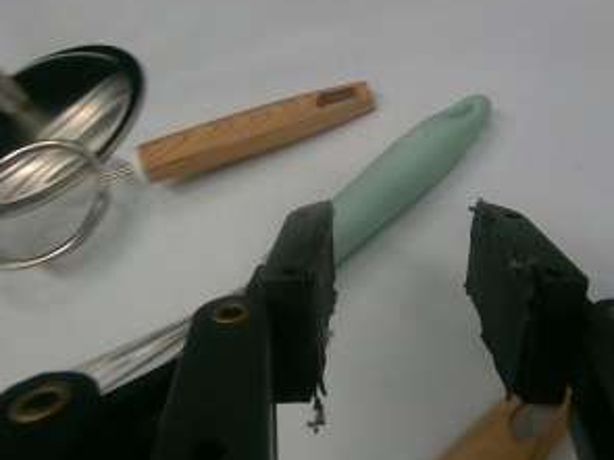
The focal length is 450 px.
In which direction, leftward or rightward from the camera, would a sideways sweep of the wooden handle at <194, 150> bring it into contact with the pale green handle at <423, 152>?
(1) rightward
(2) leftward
(1) rightward
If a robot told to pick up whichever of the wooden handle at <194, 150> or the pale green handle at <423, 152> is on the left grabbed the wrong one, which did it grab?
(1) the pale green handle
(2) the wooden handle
(1) the pale green handle
